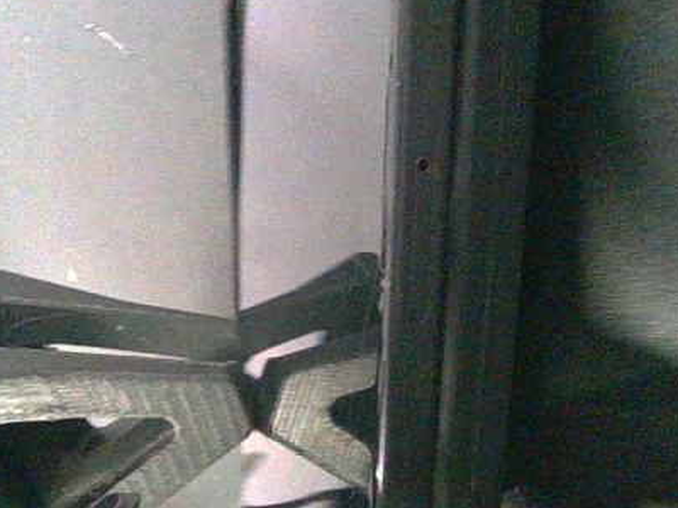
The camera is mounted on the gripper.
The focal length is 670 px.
1. Give the depth of the spot at 12,481 relative to the camera. I need it in centimeters.
14 centimeters
2. Determine the distance from the spot at 12,481 to the spot at 19,449. I need it in centimeters.
1 centimeter
3. So is the spot at 468,449 further from the camera than 5 centimeters, would you say? (yes/no)
Yes
4. Could you estimate how far the spot at 19,449 is from the camera, in centimeters?
15 centimeters
5. What's the distance to the spot at 624,171 from the camera position, in centimeters?
8 centimeters
6. Can you tell if the spot at 404,193 is closer to the camera than the spot at 260,65? (yes/no)
Yes
7. How far is the spot at 650,66 from me, looking through this camera, in centimeters?
8 centimeters
